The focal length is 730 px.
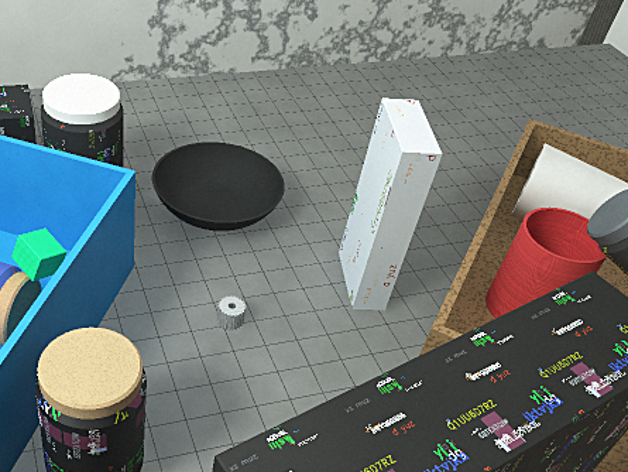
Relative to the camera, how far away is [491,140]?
3.387 ft

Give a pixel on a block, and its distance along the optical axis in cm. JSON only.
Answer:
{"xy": [38, 255], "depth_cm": 58.8}

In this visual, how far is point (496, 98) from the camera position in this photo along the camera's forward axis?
44.25 inches

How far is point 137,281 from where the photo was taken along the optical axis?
716 millimetres

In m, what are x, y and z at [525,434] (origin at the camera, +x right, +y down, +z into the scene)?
(0.077, 0.073, 0.281)

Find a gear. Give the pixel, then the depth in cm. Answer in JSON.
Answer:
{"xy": [230, 313], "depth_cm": 68.0}

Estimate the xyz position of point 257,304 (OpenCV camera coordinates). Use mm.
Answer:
(-56, 68, 723)

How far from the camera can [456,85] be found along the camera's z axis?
1.135 metres

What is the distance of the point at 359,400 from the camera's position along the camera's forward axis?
10.94 inches

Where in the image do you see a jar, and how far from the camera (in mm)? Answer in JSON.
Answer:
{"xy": [92, 411], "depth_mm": 459}

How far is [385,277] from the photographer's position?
718 millimetres

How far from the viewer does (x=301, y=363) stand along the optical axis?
2.218ft

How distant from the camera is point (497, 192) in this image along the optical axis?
805mm

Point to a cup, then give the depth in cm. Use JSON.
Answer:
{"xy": [566, 185], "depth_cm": 84.1}
